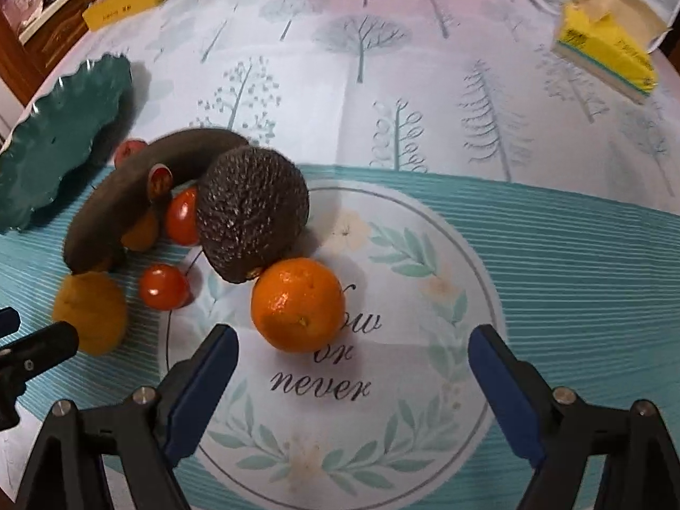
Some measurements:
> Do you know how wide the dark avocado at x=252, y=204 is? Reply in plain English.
60 millimeters or so.
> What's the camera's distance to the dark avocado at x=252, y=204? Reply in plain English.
141 millimeters, roughly.
